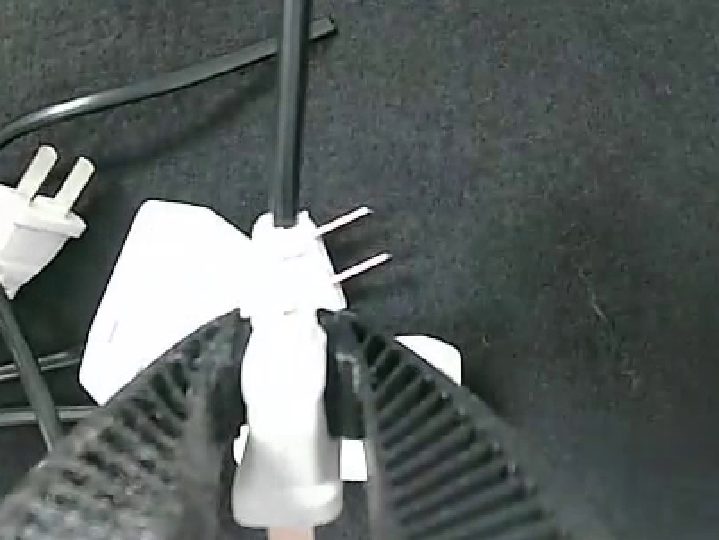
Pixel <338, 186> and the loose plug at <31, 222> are 7.6cm apart.
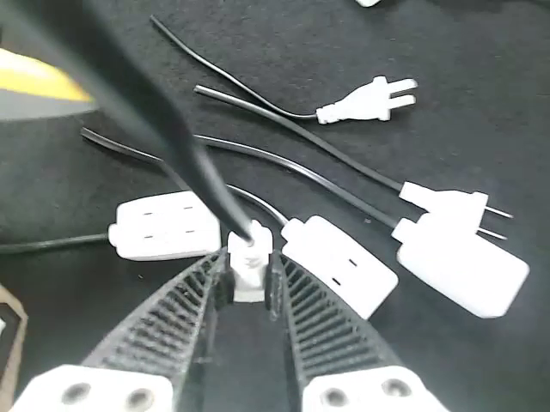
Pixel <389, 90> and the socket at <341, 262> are 9.9cm apart.
